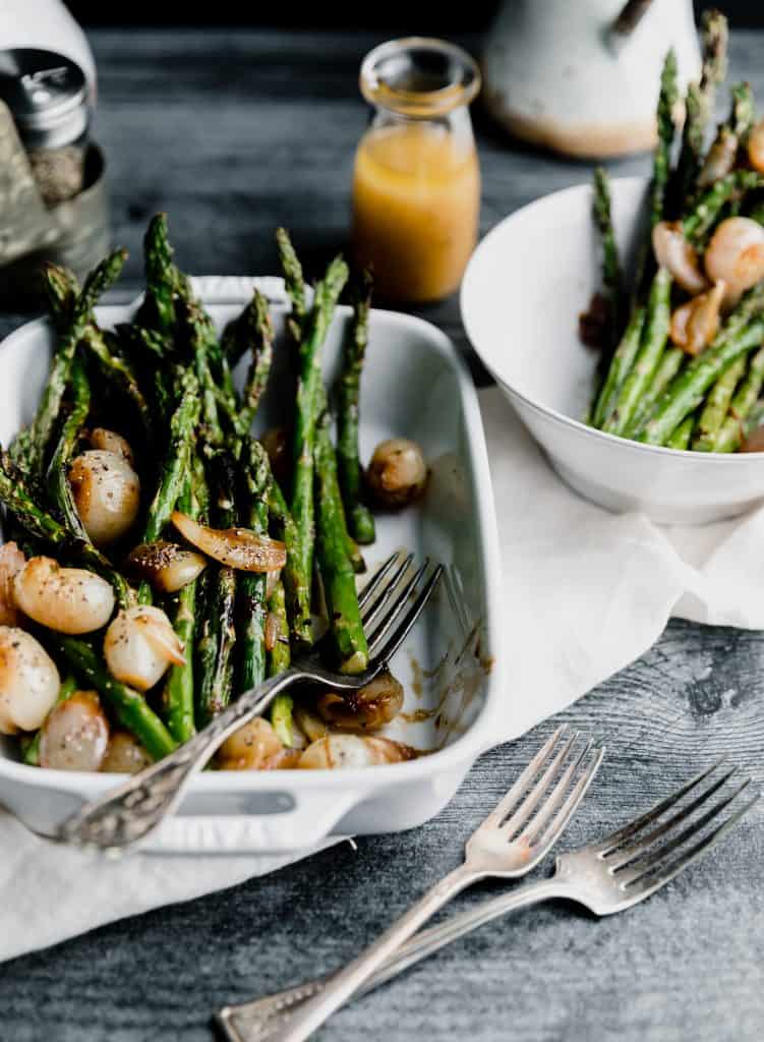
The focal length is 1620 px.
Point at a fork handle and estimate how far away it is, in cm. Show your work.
Location: (167, 777)
Opposite edges: (67, 842), (300, 669)
Size in pixels = sqrt((300 - 67)^2 + (842 - 669)^2) = 290 px
True size: about 8.8 cm
Distance = focal length * true size / size in pixels = 1620 * 8.8 / 290 = 49.2 cm
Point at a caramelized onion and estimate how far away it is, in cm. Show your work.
Location: (353, 752)
Opposite edges: (300, 756), (416, 750)
Size in pixels = sqrt((416 - 300)^2 + (756 - 750)^2) = 116 px
True size: about 3.8 cm
Distance = focal length * true size / size in pixels = 1620 * 3.8 / 116 = 53.1 cm
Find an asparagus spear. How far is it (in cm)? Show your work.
Location: (309, 436)
Opposite edges: (297, 639), (338, 257)
Size in pixels = sqrt((338 - 297)^2 + (639 - 257)^2) = 384 px
True size: about 15.3 cm
Distance = focal length * true size / size in pixels = 1620 * 15.3 / 384 = 64.5 cm
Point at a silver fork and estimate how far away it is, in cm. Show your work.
Location: (175, 770)
Opposite edges: (66, 842), (441, 570)
Size in pixels = sqrt((441 - 66)^2 + (842 - 570)^2) = 463 px
True size: about 14.7 cm
Distance = focal length * true size / size in pixels = 1620 * 14.7 / 463 = 51.4 cm
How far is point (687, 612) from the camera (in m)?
0.624
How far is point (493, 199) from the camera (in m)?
0.831
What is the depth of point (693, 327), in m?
0.677
